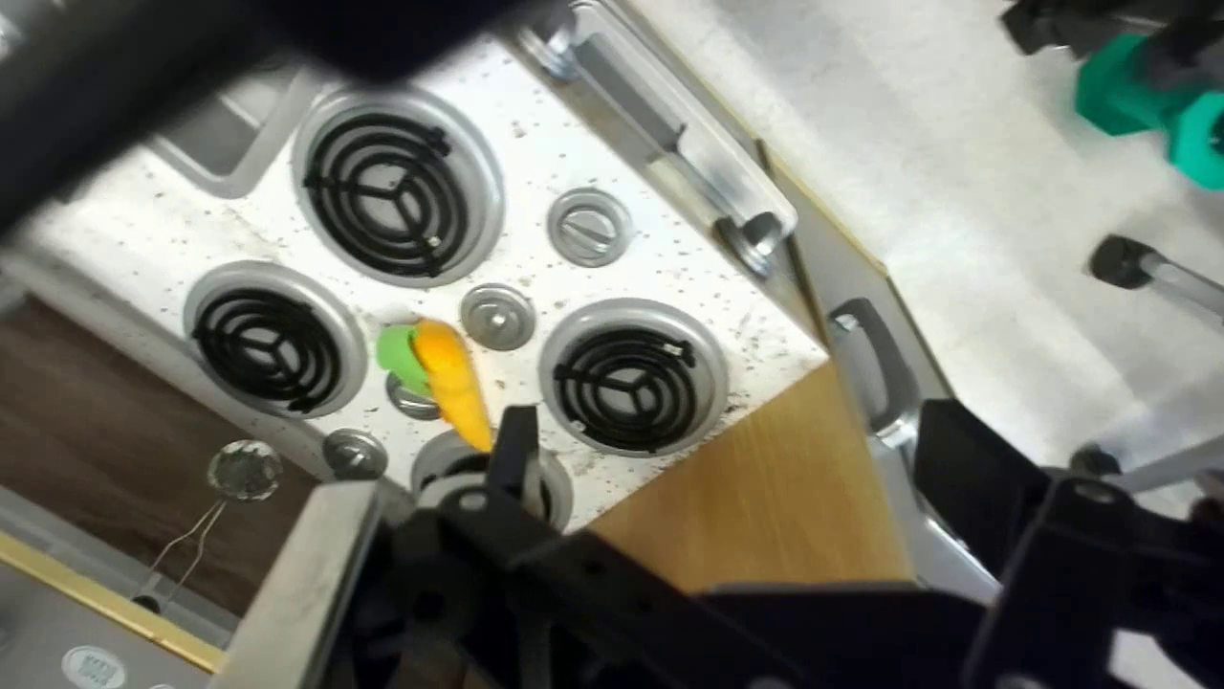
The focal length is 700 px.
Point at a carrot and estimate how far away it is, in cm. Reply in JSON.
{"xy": [451, 383], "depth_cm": 47.2}
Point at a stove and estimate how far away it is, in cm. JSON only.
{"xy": [660, 258], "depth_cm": 44.8}
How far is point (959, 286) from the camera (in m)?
1.025
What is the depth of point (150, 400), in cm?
53.4
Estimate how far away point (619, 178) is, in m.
0.422
